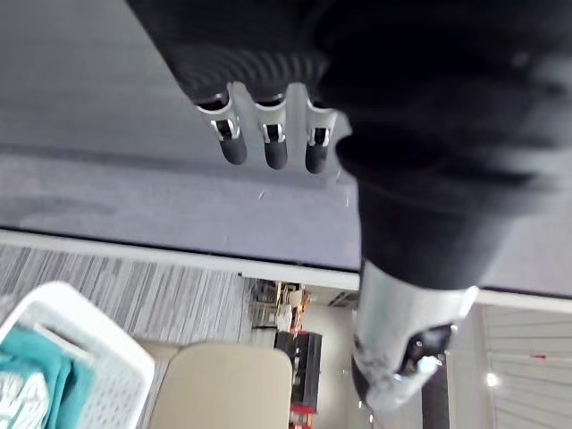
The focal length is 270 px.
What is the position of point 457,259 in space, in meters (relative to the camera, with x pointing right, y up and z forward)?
(0.042, -0.009, 0.070)

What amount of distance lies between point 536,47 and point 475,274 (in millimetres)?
57

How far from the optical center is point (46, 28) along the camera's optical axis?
20.6 centimetres

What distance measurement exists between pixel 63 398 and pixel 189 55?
406 millimetres

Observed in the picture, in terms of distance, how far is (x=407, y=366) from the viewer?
100 millimetres

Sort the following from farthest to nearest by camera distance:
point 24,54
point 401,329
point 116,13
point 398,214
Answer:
point 24,54, point 116,13, point 401,329, point 398,214

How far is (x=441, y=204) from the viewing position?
6.0 centimetres

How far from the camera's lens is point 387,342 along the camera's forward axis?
9.6 centimetres

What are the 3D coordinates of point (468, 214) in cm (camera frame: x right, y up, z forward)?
(4.0, 0.2, 6.1)

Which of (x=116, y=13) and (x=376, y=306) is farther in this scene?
(x=116, y=13)

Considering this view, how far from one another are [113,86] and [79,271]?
915mm

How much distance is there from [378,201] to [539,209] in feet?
0.116

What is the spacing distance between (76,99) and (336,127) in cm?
27.3

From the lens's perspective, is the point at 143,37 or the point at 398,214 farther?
the point at 143,37

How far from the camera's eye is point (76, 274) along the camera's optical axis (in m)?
0.916

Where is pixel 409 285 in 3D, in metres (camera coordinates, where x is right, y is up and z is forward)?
(0.034, -0.018, 0.079)

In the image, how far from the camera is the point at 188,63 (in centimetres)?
7.0

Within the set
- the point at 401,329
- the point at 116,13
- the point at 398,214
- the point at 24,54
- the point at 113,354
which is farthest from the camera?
the point at 113,354

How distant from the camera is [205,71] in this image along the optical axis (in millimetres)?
72

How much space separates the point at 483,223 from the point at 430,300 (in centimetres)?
2.9

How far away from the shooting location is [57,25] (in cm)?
20.3

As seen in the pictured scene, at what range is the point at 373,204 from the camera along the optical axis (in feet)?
0.232

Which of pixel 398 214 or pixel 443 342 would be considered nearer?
pixel 398 214
